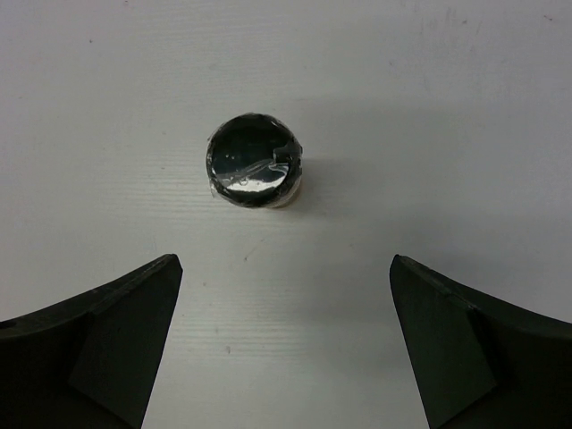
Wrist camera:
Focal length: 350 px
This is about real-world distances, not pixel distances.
Between the point at (172, 364) and the point at (510, 105), the distance is 0.302 metres.
The point at (231, 277) appears at a camera distance of 0.255 metres.
Along the camera's viewing axis, the point at (547, 90) is 0.237 metres out.
Along the camera's viewing axis, the point at (237, 257) is 0.255 metres out.
Measured point to point, the point at (445, 222) and the point at (547, 90) are 0.113 metres apart.
The z-distance from the camera to the point at (72, 256) is 0.266 metres.
